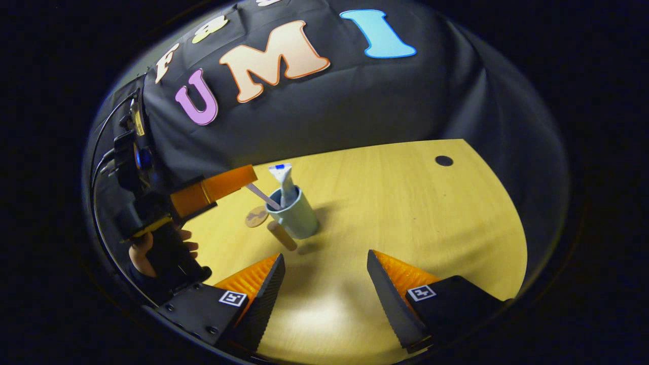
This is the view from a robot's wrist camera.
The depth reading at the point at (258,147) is 644 mm.
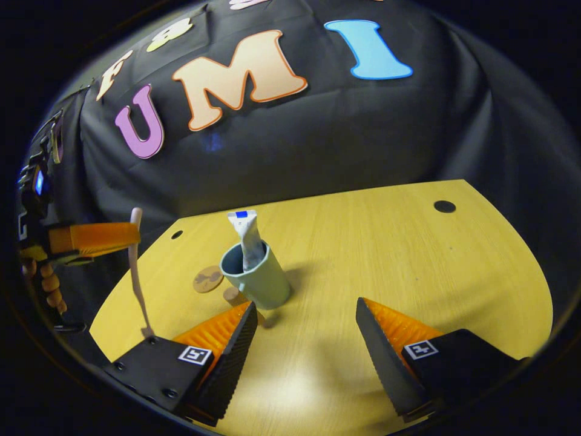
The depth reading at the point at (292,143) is 489 mm.
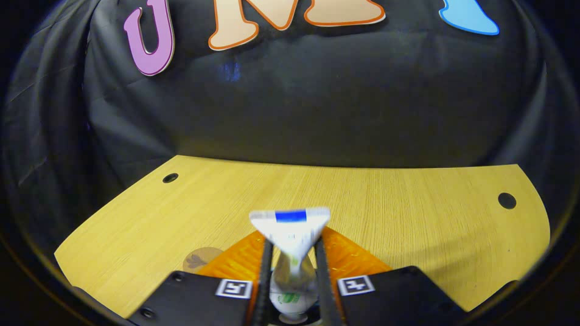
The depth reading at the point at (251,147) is 491 mm.
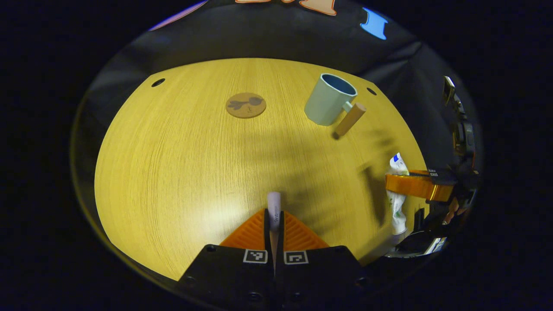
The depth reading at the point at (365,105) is 377 mm.
